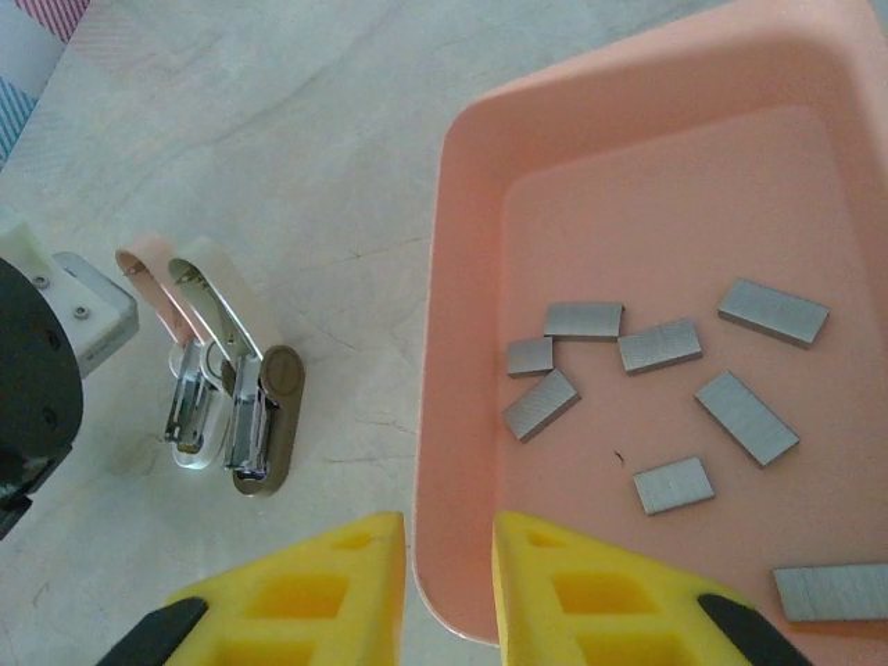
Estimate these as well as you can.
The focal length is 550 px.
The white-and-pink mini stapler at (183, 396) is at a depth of 10 in.
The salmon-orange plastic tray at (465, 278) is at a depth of 8 in.
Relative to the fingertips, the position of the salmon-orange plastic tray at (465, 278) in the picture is higher.
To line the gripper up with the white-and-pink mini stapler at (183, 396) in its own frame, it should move 5 in left and 3 in down.
